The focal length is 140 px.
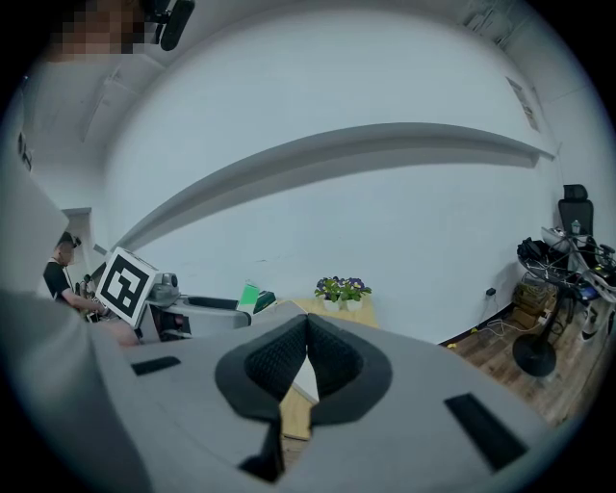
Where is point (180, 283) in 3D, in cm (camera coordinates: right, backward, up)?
(-102.5, -91.9, -31.3)

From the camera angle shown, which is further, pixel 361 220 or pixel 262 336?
pixel 361 220

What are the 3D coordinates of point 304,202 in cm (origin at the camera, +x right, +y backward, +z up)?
(-1.9, -69.1, 20.4)

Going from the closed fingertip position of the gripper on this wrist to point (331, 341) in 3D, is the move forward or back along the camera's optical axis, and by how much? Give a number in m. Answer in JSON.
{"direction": "back", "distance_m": 0.030}

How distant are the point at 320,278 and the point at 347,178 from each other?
522mm

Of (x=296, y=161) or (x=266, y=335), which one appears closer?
(x=266, y=335)

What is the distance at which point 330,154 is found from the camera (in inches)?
24.83

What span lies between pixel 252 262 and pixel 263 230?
0.196 m

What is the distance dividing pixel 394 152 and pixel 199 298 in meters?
0.896

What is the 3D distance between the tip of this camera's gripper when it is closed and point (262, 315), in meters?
0.503

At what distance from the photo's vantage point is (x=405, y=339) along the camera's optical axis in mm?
65

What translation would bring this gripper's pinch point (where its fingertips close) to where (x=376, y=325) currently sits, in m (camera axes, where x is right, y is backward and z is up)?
(0.253, -0.349, -0.241)

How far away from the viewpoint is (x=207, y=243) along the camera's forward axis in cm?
81.0

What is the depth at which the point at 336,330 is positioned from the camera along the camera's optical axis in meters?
0.081

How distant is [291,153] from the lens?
1.990 ft

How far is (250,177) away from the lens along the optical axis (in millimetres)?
700

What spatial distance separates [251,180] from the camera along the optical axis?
2.302ft

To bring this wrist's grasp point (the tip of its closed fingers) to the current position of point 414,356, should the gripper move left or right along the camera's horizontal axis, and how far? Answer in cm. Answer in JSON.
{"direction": "right", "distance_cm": 5.7}

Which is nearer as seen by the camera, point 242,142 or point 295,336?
point 295,336

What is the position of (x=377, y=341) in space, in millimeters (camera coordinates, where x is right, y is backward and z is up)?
(38, -67, -54)

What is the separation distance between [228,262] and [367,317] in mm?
794

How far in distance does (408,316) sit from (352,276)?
0.469 m

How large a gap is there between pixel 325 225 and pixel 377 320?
0.634 meters

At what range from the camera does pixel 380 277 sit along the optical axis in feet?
2.332

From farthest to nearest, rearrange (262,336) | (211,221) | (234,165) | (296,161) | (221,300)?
(211,221) → (296,161) → (234,165) → (221,300) → (262,336)

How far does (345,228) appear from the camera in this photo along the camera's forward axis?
0.690 meters

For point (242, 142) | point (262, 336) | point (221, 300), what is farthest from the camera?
point (242, 142)
